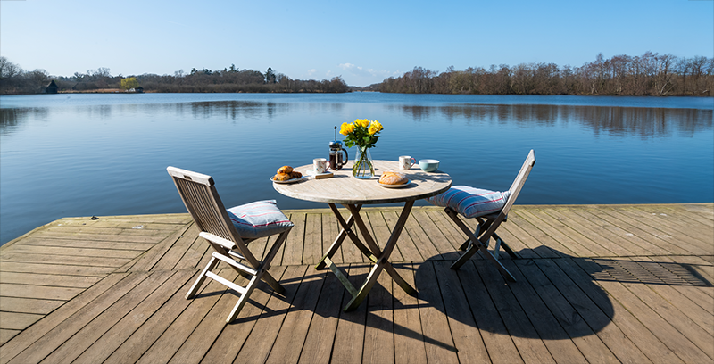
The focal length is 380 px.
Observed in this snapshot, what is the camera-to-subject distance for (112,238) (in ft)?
11.8

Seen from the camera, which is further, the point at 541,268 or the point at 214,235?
the point at 541,268

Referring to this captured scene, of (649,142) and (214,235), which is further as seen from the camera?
(649,142)

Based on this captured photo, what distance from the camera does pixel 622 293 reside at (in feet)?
8.34

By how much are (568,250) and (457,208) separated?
1.30 meters

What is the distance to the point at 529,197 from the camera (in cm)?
709

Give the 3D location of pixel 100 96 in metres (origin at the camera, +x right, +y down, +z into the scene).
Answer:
(-41.75, -13.87, 61.31)

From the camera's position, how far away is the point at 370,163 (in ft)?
8.58

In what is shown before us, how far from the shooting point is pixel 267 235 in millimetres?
2357

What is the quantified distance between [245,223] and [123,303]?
99cm

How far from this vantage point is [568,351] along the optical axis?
6.39 ft

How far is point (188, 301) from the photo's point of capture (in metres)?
2.47

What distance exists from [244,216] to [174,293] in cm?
76

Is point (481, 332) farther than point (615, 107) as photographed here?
No

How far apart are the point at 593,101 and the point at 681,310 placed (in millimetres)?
45297

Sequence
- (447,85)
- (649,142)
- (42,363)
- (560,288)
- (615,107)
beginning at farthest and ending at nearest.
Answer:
(447,85), (615,107), (649,142), (560,288), (42,363)

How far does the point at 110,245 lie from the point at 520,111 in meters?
28.0

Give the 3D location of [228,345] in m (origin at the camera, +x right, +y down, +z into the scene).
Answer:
(-0.69, 0.87, 2.01)

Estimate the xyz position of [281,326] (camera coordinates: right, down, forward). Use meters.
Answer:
(-0.44, 0.84, 2.19)

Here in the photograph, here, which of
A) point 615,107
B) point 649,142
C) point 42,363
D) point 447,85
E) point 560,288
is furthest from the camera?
point 447,85

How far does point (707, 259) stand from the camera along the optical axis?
10.2 ft

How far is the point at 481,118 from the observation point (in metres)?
21.1

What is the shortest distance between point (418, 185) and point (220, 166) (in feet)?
25.6
